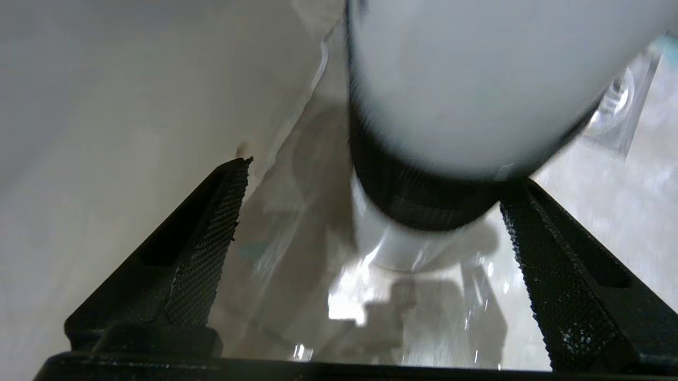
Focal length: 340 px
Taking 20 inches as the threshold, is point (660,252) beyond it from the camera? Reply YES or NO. NO
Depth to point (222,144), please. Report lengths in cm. 25.5 centimetres
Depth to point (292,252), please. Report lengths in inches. 10.3 inches
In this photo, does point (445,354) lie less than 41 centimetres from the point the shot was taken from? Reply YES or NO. YES
